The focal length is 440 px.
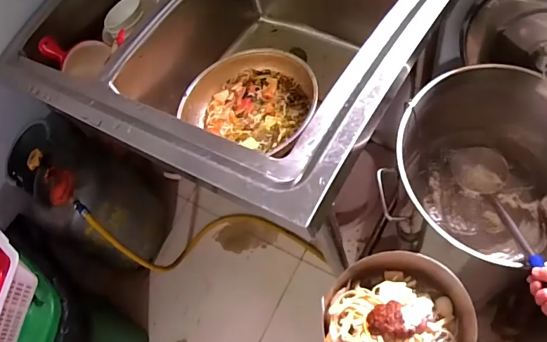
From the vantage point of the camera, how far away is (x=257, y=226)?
1.545 metres

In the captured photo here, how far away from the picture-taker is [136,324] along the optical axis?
149.5cm

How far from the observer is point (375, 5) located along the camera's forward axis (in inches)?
32.87

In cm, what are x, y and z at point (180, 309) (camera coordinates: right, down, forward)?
(-36.5, 46.6, 150.4)

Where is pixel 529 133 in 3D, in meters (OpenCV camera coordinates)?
(0.544, -0.098, 0.824)

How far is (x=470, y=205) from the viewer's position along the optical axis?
913 millimetres

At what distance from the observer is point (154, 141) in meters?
0.633

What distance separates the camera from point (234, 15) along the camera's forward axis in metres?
1.008

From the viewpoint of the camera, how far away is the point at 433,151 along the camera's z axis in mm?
948

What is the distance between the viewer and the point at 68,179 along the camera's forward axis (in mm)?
1042

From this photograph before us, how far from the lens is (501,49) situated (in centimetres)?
76.7
